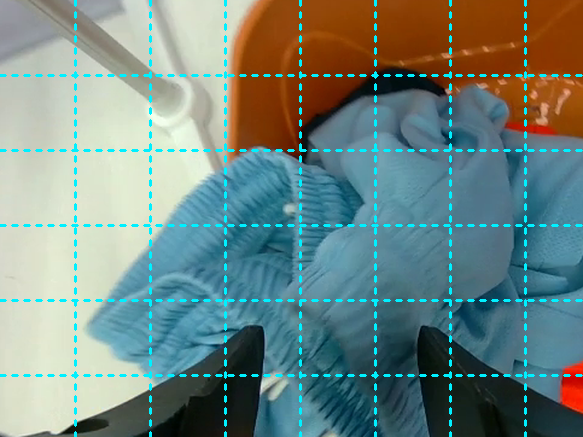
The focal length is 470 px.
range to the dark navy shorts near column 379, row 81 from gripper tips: 26.4 centimetres
